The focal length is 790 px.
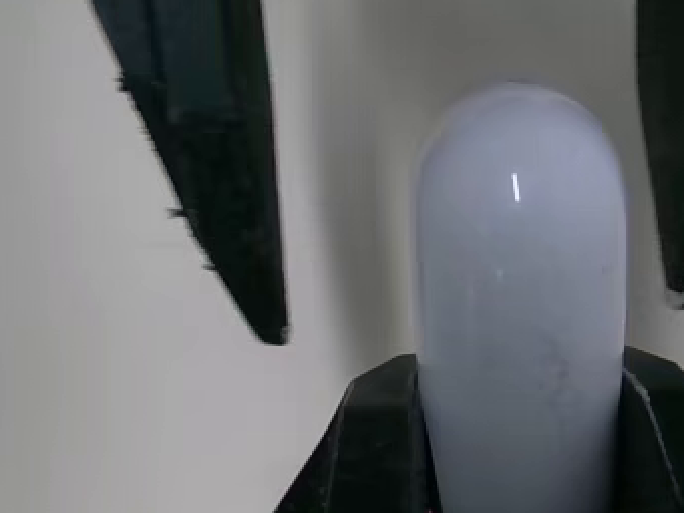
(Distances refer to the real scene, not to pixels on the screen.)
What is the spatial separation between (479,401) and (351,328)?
104 millimetres

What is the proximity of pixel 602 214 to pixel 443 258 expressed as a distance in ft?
0.051

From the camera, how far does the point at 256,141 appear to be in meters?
0.084

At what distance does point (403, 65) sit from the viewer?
0.189 metres

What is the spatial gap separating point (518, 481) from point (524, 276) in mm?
20

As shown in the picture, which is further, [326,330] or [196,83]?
[326,330]

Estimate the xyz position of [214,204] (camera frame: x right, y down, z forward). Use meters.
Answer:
(-0.013, -0.005, 0.085)

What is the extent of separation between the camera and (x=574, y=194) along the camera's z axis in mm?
71

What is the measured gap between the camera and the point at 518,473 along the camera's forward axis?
0.072 meters

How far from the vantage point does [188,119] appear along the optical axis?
8.1cm

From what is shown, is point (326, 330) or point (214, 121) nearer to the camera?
point (214, 121)

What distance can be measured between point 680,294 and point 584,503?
29 millimetres

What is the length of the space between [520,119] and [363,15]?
0.127 metres

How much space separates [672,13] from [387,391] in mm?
55

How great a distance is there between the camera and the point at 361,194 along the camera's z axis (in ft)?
0.596

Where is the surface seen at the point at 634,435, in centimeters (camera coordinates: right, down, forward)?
(2.9, 1.8, 7.3)

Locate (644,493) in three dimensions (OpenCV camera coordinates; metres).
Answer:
(0.028, 0.022, 0.069)

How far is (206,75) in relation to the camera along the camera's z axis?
8.0 centimetres

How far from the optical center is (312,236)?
7.07 inches

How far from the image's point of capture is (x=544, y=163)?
0.071 meters
